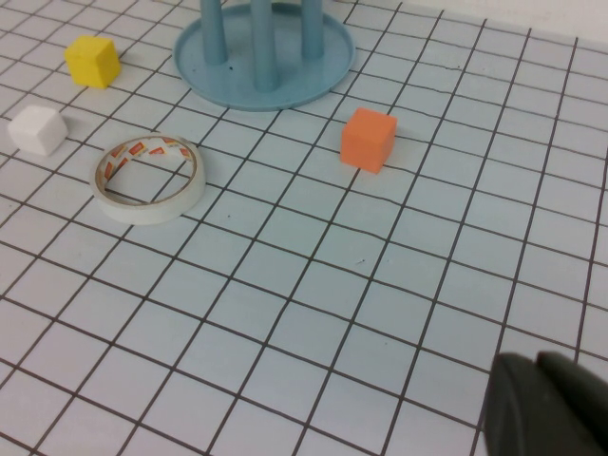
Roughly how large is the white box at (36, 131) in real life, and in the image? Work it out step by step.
Actual size ~ 4.6 cm
Edges: (20, 148), (57, 111)
Apparent size = sqrt((57 - 20)**2 + (148 - 111)**2) = 52 px
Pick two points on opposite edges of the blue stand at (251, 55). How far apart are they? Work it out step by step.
Actual size ~ 18.6 cm
Edges: (174, 55), (354, 55)
Apparent size = 354 - 174 = 180 px
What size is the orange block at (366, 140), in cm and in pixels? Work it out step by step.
Actual size ~ 4.8 cm
Edges: (358, 166), (376, 112)
Apparent size = sqrt((376 - 358)**2 + (166 - 112)**2) = 57 px
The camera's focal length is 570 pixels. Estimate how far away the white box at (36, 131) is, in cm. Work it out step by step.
Distance = focal length * actual size / apparent size = 570 * 4.6 / 52 = 50.4 cm
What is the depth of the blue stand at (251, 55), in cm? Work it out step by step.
Distance = focal length * actual size / apparent size = 570 * 18.6 / 180 = 58.9 cm
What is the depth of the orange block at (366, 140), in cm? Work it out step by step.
Distance = focal length * actual size / apparent size = 570 * 4.8 / 57 = 48.0 cm
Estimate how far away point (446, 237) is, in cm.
44.7
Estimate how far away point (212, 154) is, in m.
0.512
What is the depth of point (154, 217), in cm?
45.5
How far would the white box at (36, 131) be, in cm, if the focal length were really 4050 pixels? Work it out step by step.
Distance = focal length * actual size / apparent size = 4050 * 4.6 / 52 = 358.3 cm
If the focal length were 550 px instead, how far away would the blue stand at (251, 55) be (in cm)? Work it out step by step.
Distance = focal length * actual size / apparent size = 550 * 18.6 / 180 = 56.8 cm
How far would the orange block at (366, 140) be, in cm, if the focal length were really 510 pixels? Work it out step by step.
Distance = focal length * actual size / apparent size = 510 * 4.8 / 57 = 42.9 cm
